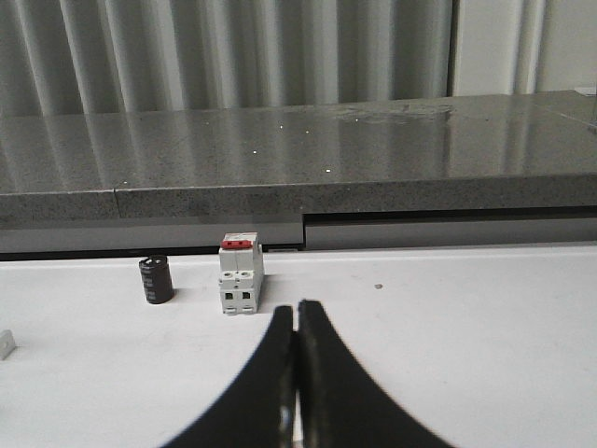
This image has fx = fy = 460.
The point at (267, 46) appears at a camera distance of 1070 mm.
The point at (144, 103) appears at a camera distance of 1146 mm.
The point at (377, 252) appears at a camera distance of 574 mm.
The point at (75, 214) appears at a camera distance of 568 mm.
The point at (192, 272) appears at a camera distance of 557 mm.
